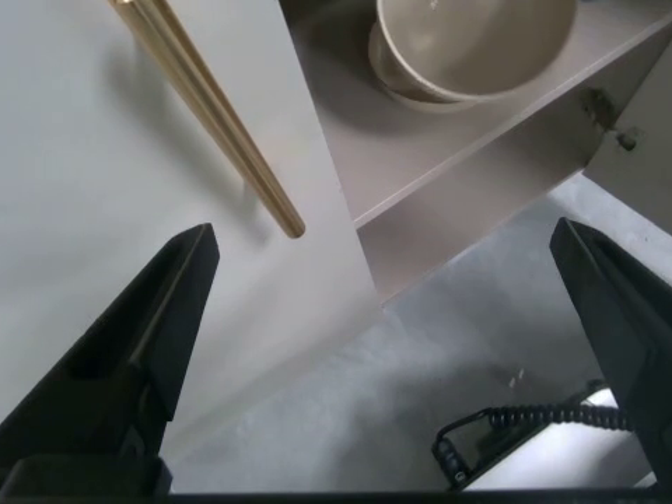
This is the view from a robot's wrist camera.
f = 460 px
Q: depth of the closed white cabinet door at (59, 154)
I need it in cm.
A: 16.6 cm
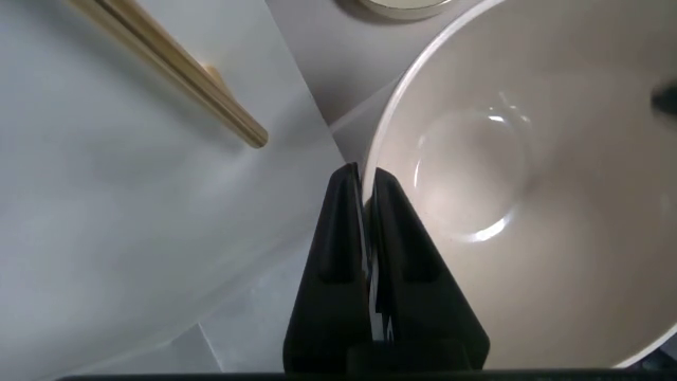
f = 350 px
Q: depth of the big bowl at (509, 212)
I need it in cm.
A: 16.9 cm
